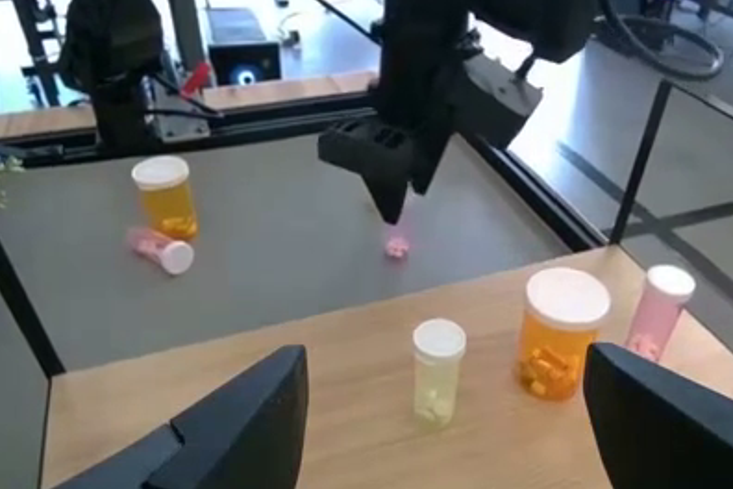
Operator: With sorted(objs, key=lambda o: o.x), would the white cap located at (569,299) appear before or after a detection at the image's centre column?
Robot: After.
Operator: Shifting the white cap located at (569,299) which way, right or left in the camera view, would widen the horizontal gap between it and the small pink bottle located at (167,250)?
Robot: Right.
